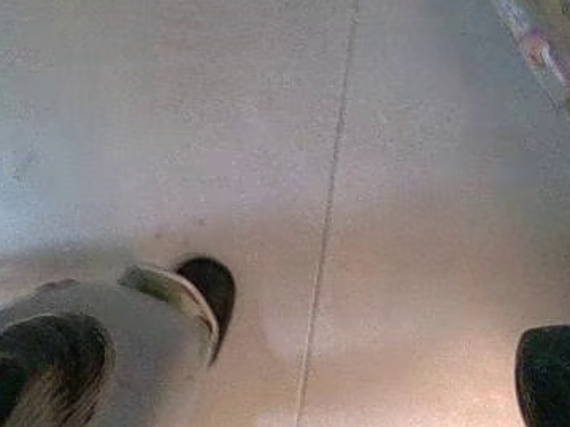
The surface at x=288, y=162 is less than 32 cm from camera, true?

nope

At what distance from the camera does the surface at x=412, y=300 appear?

approximately 62.6 cm

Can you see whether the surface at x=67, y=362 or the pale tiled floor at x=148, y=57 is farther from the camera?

the pale tiled floor at x=148, y=57

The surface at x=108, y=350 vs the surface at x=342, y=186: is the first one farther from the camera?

nope

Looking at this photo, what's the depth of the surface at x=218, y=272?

approximately 61.6 cm

